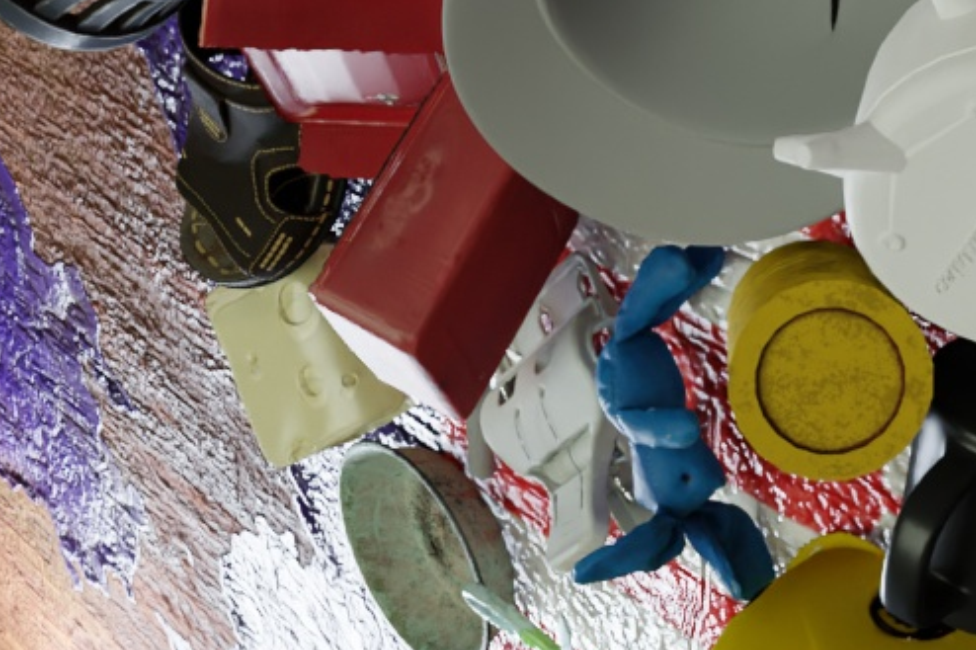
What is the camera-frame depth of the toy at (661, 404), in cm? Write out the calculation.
Opposite edges: (688, 246), (654, 571)
True size across the view ≈ 14.8 cm
Size in pixels = sqrt((688 - 654)^2 + (571 - 246)^2) = 327 px
Focal length ≈ 1810 px
Distance from the camera = focal length * true size / size in pixels = 1810 * 14.8 / 327 = 81.9 cm
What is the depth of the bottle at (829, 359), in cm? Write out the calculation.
Opposite edges: (825, 240), (825, 481)
True size across the view ≈ 9.1 cm
Size in pixels = 481 - 240 = 241 px
Distance from the camera = focal length * true size / size in pixels = 1810 * 9.1 / 241 = 68.3 cm
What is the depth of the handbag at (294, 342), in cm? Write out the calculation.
Opposite edges: (276, 280), (341, 444)
True size across the view ≈ 10.4 cm
Size in pixels = sqrt((341 - 276)^2 + (444 - 280)^2) = 176 px
Distance from the camera = focal length * true size / size in pixels = 1810 * 10.4 / 176 = 107.0 cm
